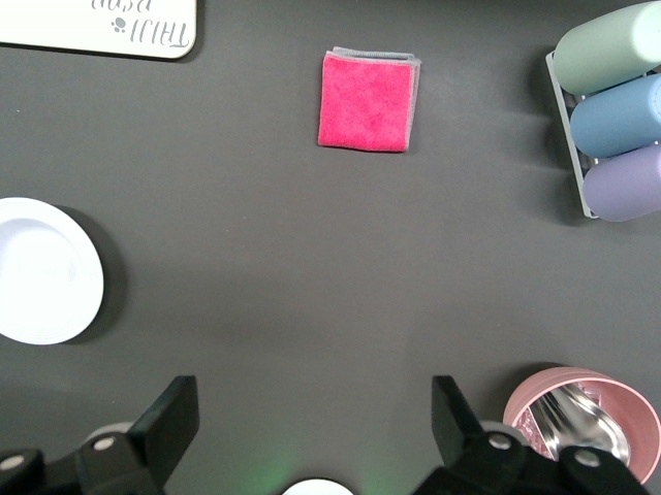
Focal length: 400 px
pink cloth (x, y): (369, 101)
pixel of the pink bowl: (584, 423)
white plate (x, y): (42, 271)
